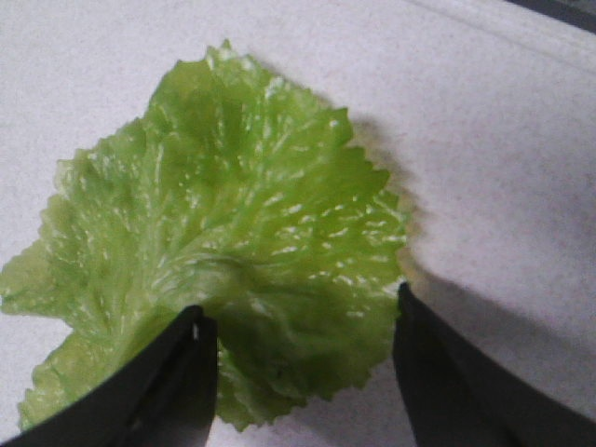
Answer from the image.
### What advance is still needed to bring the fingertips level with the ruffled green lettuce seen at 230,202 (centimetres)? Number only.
3.5

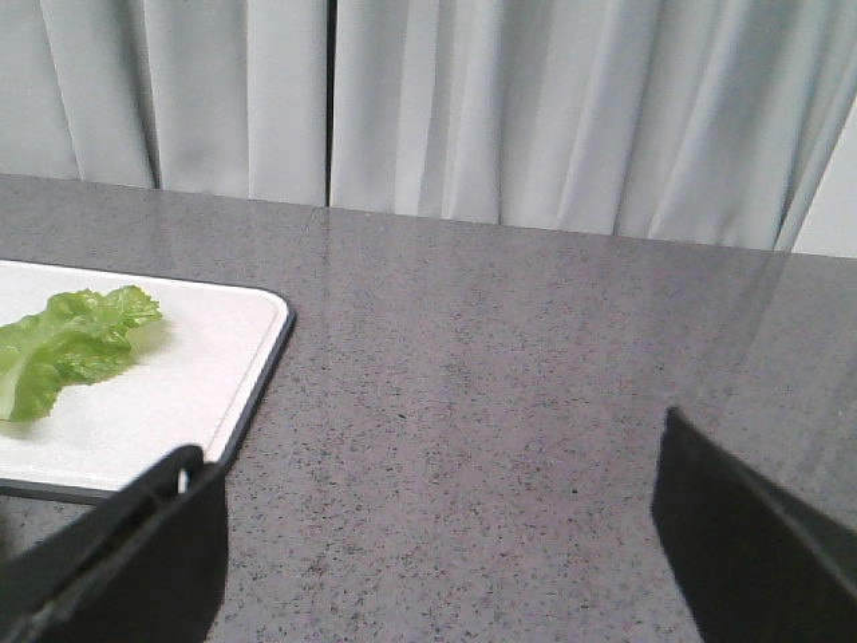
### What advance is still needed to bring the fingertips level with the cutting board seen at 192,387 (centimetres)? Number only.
31.1

